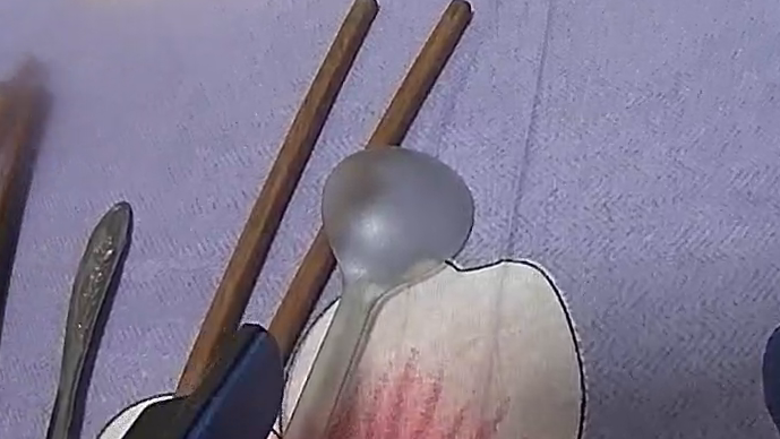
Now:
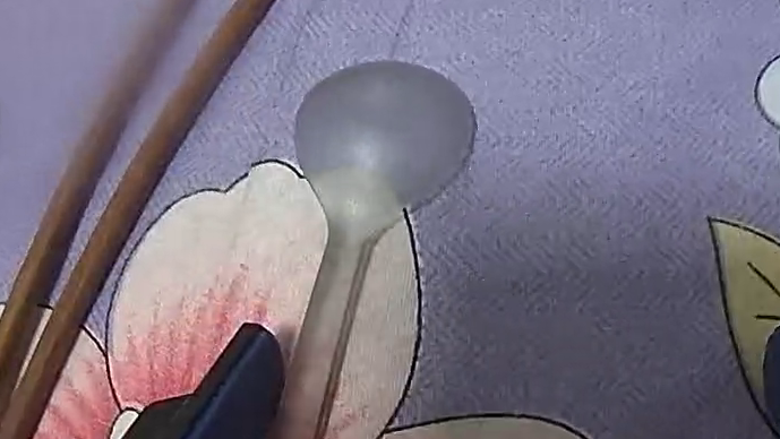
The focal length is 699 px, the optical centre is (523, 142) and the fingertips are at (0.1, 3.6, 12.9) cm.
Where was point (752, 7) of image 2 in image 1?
out of view
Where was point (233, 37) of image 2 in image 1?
[381, 150]
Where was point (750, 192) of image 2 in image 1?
out of view
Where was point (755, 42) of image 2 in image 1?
out of view
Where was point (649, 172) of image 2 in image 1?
[762, 246]
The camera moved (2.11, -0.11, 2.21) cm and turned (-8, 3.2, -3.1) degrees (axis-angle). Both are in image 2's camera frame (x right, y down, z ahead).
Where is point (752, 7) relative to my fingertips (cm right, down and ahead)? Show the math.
In image 1: out of view, so can't triangulate
Depth by eye ≈ 16.5 cm
Right of the camera ≈ 5.7 cm
Down from the camera ≈ -3.4 cm
Offset = (right, down, depth) - fingertips = (5.7, -3.4, 16.5) - (0.1, 3.6, 12.9) = (5.6, -7.0, 3.6) cm
Between the fingers? no
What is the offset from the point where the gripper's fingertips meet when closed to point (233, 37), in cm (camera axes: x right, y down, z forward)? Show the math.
In image 1: (381, 150)
Lens distortion: too large to triangulate
Depth by eye ≈ 15.9 cm
Right of the camera ≈ -7.1 cm
Down from the camera ≈ -2.6 cm
Offset = (right, down, depth) - fingertips = (-7.1, -2.6, 15.9) - (0.1, 3.6, 12.9) = (-7.2, -6.2, 3.0) cm
Between the fingers? no
